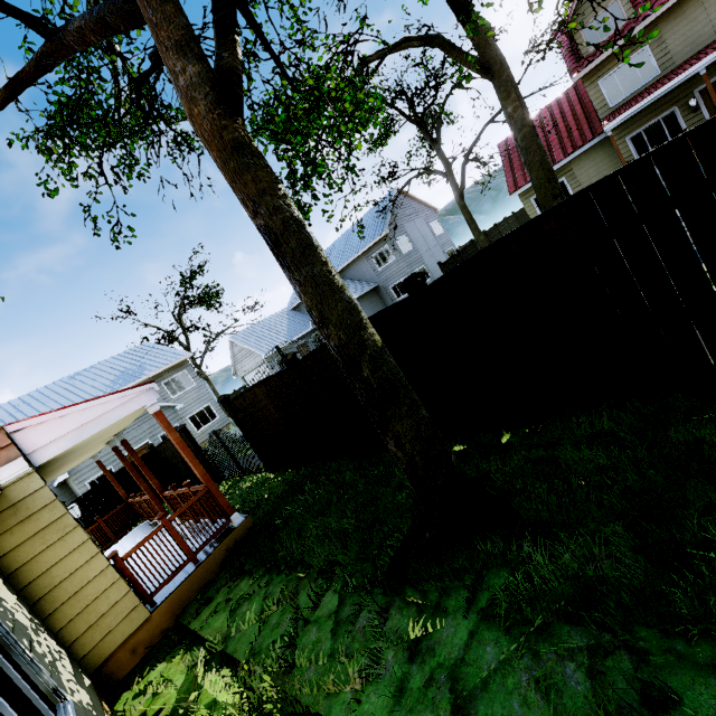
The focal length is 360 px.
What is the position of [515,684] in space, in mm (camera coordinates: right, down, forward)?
(1018, 2112, 2318)

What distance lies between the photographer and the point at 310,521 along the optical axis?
19.5 feet

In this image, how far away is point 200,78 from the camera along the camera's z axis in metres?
3.35

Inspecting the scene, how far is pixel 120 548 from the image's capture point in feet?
34.9

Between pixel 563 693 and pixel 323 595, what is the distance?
274cm

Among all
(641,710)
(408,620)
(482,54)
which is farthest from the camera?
(482,54)

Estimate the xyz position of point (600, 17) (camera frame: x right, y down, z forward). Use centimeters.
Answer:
(1112, -1564, 1644)

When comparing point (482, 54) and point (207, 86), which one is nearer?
point (207, 86)

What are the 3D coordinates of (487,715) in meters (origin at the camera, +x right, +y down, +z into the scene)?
(0.81, 2.25, 2.25)

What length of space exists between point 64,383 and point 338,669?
29.7m

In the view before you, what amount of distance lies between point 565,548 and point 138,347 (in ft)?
108

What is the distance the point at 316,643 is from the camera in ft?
11.7

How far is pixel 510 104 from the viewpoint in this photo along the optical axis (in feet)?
44.7

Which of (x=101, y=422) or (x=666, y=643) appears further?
(x=101, y=422)

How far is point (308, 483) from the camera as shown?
7320 mm

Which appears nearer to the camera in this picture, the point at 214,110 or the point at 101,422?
the point at 214,110

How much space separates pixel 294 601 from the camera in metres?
4.36

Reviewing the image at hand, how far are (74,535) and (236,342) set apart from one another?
28651 mm

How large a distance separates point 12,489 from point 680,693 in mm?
7160

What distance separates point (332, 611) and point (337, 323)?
3075 millimetres

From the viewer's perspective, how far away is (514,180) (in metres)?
22.0

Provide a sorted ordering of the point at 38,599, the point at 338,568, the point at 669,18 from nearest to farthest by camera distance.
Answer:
the point at 338,568 → the point at 38,599 → the point at 669,18

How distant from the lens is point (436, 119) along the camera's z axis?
2180 centimetres
